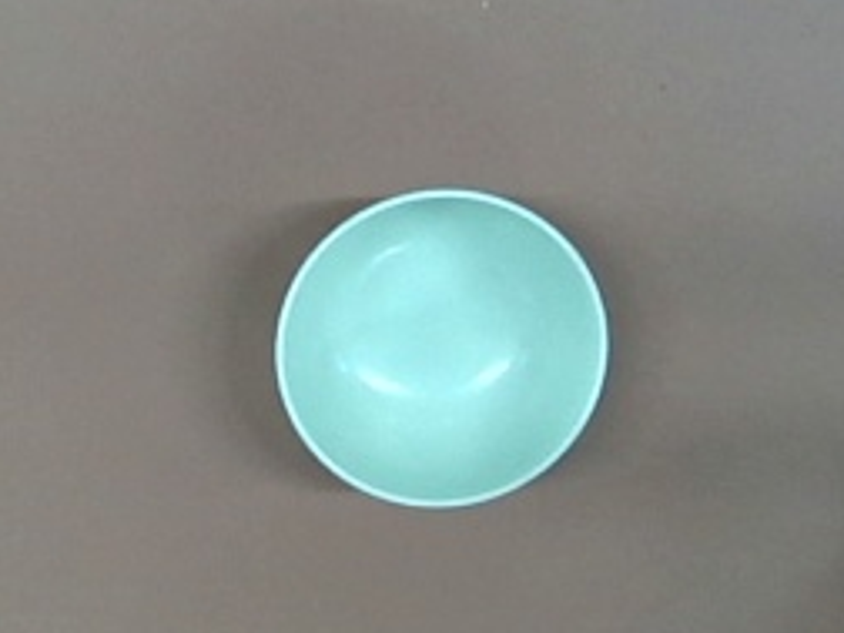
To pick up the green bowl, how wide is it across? I'd say 13.8 centimetres.
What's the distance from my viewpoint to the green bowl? Estimated at 57.3 centimetres.
